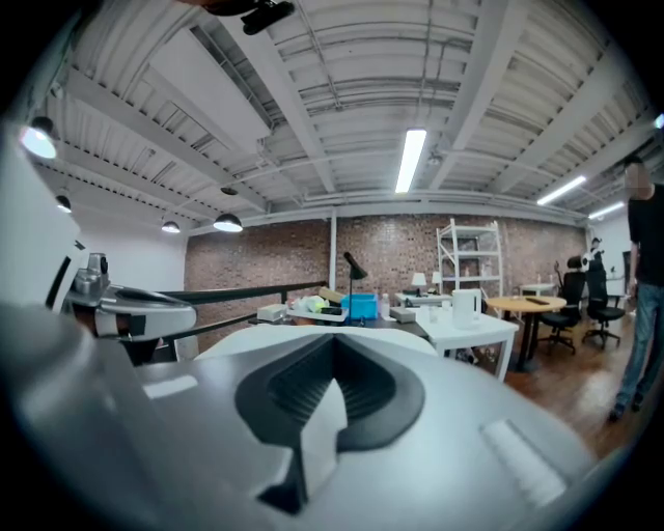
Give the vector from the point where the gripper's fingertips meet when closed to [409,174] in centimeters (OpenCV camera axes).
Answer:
(98.4, -114.3, 167.6)

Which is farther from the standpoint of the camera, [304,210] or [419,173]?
[304,210]

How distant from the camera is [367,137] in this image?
1859 mm

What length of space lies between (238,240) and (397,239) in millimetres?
4154

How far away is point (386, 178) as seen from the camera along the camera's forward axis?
279.0cm

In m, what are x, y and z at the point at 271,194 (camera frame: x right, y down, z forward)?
(-1.526, -1.553, 3.496)

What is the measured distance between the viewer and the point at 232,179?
260.2 centimetres

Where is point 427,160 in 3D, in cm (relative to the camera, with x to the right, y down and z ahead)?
(114.5, -120.0, 155.7)

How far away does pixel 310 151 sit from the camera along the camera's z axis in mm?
1855

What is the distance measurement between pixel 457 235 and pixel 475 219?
2.523ft

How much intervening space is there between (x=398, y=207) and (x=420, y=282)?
1697 millimetres

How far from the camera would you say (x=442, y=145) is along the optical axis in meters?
1.643

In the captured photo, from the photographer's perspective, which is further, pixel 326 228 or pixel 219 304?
pixel 219 304

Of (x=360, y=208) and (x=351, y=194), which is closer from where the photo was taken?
(x=351, y=194)

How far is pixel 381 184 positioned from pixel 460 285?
2598 mm

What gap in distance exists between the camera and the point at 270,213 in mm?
3844

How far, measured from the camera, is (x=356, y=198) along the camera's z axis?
2914 millimetres

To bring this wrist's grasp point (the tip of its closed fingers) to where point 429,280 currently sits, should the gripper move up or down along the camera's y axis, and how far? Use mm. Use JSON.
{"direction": "down", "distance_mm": 380}

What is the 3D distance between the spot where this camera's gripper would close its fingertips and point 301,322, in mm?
943

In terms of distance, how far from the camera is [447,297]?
6.643 feet

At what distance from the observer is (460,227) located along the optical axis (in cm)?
216.3

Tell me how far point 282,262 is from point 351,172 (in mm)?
2452

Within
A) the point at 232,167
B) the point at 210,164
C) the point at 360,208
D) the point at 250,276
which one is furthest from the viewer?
the point at 250,276

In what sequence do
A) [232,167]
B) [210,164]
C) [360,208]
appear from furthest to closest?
[360,208]
[232,167]
[210,164]

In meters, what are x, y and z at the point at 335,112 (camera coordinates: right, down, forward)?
(0.017, -1.760, 1.478)

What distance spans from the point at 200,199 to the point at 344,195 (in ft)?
12.867

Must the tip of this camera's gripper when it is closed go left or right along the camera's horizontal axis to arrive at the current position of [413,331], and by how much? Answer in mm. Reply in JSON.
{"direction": "right", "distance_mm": 485}
